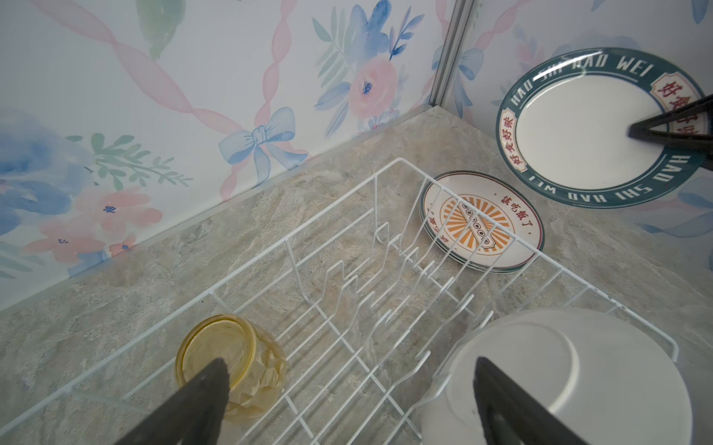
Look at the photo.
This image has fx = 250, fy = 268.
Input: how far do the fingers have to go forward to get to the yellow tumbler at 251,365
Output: ~7.7 cm
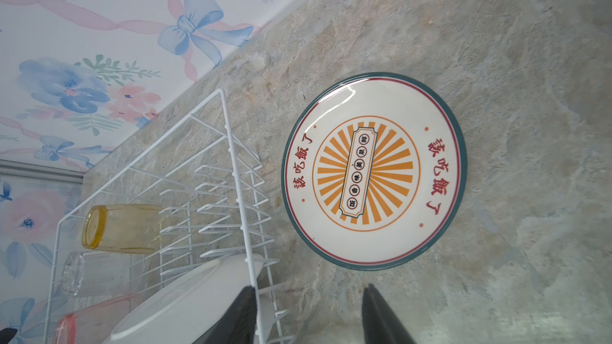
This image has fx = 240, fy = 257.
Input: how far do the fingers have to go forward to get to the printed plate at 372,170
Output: ~16.8 cm
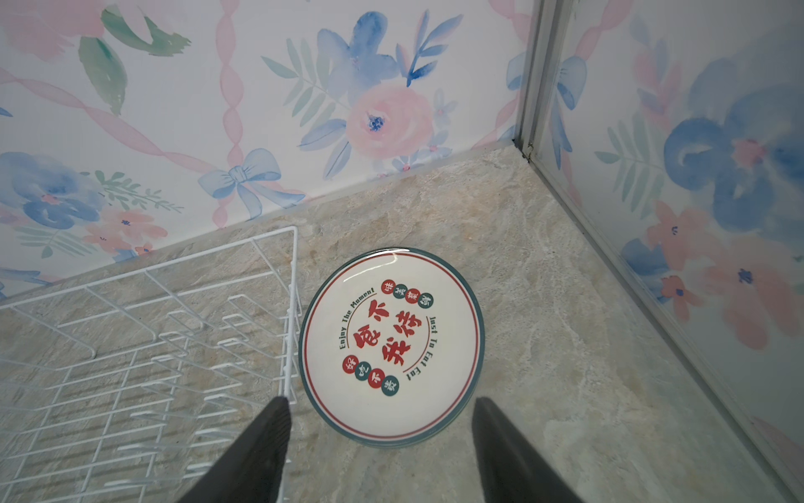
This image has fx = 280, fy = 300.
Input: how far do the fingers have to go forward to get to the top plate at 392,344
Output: ~17.0 cm
